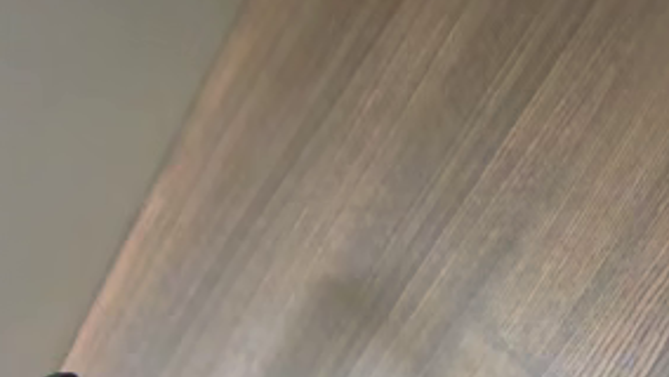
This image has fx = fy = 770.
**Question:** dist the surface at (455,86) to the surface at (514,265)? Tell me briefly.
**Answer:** Looks like 12 centimeters.

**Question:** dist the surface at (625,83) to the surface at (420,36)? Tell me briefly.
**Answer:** Looks like 14 centimeters.

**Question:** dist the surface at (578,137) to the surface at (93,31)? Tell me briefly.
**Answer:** Looks like 33 centimeters.

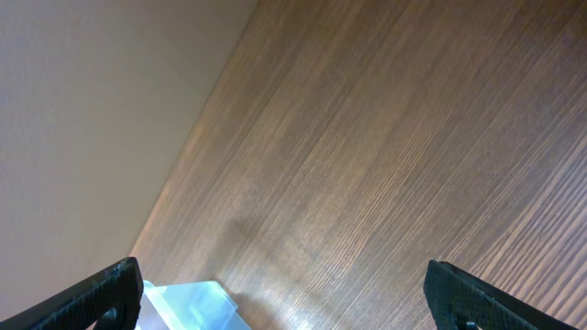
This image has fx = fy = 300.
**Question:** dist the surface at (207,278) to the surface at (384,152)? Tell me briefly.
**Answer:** Looks like 36 centimeters.

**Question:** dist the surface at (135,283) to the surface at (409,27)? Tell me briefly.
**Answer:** Looks like 44 centimeters.

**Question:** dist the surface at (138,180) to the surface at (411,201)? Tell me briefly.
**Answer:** Looks like 48 centimeters.

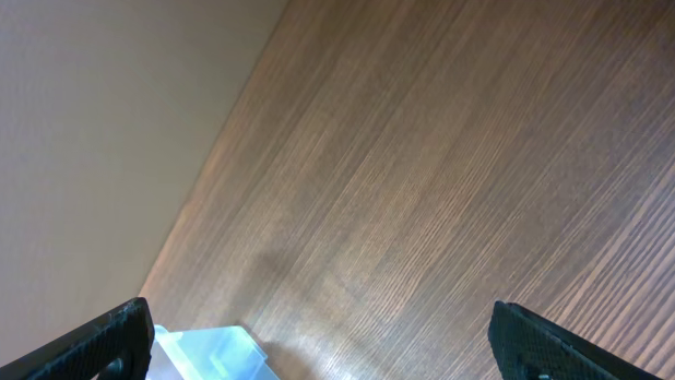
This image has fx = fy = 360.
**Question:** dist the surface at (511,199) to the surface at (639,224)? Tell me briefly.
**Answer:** Looks like 10 centimeters.

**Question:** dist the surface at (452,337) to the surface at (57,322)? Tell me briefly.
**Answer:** Looks like 58 centimeters.

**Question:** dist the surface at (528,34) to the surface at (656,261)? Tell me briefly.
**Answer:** Looks like 25 centimeters.

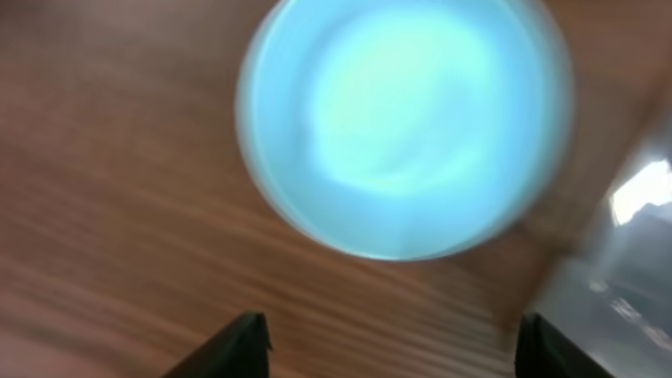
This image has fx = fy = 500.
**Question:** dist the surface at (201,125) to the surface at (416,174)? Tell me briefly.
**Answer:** Looks like 10 centimeters.

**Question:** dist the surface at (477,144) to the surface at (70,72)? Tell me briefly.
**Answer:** Looks like 19 centimeters.

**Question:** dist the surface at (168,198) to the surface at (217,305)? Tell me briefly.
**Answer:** Looks like 6 centimeters.

